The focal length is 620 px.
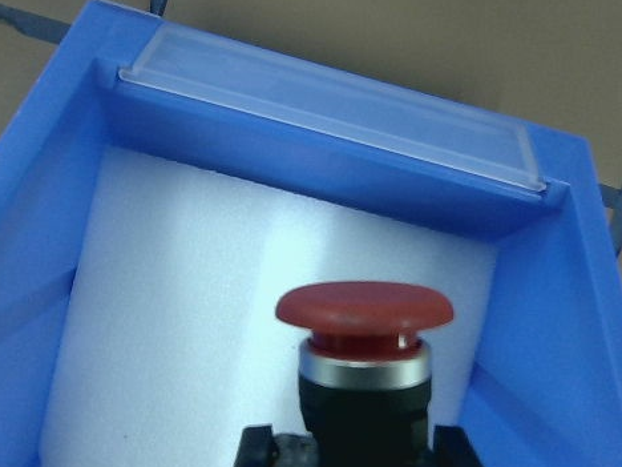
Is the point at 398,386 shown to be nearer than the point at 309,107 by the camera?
Yes

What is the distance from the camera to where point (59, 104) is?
0.631ft

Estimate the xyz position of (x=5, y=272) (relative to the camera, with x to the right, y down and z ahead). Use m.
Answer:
(-0.088, 0.011, 0.177)

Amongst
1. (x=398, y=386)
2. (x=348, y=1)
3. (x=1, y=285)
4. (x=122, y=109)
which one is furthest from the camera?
(x=348, y=1)

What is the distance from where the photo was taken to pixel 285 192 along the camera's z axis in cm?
25.9

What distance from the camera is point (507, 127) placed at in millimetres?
243

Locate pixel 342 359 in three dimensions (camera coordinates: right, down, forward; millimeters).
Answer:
(7, 28, 137)

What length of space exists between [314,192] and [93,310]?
0.104 m

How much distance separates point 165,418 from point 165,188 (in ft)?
0.322

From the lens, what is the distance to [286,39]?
281 millimetres

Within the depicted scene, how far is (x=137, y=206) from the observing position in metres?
0.254

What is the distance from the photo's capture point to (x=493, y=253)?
26.9 cm

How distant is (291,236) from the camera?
0.856 feet

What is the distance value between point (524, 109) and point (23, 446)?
0.856 ft

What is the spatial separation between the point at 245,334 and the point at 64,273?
0.252 ft

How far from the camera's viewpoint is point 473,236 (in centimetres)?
26.6

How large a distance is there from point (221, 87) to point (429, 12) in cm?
12.0

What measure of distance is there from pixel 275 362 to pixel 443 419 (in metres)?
0.079

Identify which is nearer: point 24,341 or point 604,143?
point 24,341

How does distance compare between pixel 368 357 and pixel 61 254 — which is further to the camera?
pixel 61 254

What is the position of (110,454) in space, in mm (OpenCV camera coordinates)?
(-85, 94, 262)

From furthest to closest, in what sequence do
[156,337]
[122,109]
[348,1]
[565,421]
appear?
[348,1]
[156,337]
[122,109]
[565,421]

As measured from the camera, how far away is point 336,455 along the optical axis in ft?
0.446
